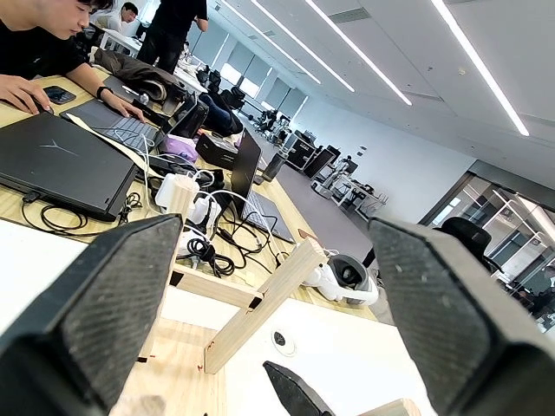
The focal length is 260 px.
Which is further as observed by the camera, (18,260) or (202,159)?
(202,159)

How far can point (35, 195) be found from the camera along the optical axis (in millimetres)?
441

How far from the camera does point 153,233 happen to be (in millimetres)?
73

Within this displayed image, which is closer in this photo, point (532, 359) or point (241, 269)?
point (532, 359)

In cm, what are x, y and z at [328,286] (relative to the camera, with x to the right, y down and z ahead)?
(14.9, 20.2, 74.2)

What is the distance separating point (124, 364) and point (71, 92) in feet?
3.877

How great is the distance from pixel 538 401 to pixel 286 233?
0.946 metres

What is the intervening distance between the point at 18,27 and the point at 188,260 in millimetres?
820

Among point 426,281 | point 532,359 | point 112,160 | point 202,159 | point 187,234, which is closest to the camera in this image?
point 532,359

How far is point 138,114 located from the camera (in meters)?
1.073

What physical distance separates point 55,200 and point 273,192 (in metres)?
1.023

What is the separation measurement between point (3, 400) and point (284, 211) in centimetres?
122.7

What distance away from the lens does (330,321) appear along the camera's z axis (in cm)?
66.7

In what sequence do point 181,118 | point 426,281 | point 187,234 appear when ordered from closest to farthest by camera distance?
point 426,281 < point 187,234 < point 181,118

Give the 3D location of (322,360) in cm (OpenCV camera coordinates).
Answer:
(9.3, 29.3, 52.8)

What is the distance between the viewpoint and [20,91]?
0.640 meters

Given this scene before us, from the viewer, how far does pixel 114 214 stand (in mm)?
506

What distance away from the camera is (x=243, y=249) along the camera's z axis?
70.7cm

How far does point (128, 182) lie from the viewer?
0.624 meters

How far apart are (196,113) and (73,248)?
31.65 inches

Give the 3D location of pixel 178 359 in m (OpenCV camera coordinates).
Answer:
(-0.130, 0.193, 0.353)

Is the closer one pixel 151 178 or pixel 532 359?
pixel 532 359

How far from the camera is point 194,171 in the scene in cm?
89.4
